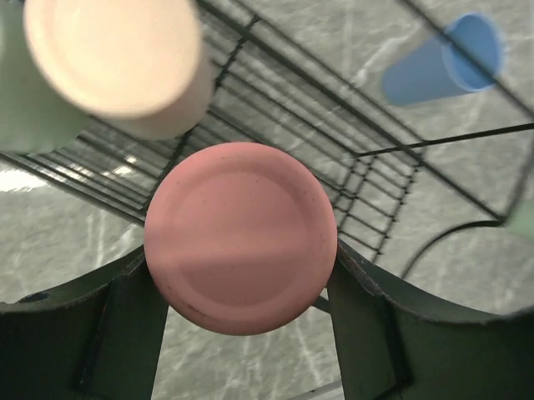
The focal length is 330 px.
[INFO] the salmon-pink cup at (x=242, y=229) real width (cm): 6
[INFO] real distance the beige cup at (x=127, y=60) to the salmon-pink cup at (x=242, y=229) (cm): 8
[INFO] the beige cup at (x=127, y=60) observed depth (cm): 12
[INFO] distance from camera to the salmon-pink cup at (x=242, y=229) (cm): 10
